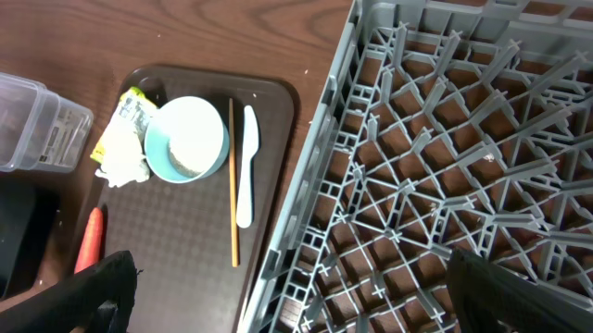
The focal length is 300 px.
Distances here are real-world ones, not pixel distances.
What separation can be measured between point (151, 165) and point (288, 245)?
0.224 metres

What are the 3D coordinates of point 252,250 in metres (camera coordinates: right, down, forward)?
(-0.055, 0.114, 0.401)

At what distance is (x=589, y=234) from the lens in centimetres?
30.6

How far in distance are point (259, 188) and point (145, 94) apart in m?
0.255

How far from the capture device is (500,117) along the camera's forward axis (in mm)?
355

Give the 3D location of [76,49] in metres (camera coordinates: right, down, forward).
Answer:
(-0.400, -0.213, 0.548)

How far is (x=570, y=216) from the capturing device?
0.319 meters

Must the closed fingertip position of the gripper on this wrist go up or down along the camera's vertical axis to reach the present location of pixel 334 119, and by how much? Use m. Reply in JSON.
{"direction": "up", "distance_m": 0.088}

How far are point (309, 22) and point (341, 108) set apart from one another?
0.520 ft

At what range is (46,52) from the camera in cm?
56.6

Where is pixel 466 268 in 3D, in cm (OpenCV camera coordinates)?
(5.0, 3.0, 8.6)

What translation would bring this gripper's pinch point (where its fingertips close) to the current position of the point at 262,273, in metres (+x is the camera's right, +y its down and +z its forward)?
(-0.031, 0.073, 0.204)

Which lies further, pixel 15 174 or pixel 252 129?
pixel 15 174

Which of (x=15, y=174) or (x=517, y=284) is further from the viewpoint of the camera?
(x=15, y=174)

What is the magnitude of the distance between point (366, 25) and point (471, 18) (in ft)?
0.385

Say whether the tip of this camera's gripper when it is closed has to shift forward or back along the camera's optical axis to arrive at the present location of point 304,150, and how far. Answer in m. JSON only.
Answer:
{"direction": "forward", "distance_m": 0.213}

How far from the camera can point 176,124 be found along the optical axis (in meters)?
0.437

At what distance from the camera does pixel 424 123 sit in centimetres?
37.5

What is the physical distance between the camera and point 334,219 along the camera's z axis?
378 mm

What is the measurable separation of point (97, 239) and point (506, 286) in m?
0.518

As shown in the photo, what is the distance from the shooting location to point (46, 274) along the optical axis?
479 mm

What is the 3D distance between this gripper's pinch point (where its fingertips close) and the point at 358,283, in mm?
294

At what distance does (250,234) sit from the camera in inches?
15.96

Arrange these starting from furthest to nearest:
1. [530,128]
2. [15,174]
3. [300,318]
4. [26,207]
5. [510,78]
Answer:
[15,174] → [26,207] → [510,78] → [530,128] → [300,318]

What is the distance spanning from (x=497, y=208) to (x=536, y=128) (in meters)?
0.099

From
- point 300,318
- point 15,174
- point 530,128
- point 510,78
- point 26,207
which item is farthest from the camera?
point 15,174

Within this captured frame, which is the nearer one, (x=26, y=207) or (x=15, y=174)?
(x=26, y=207)
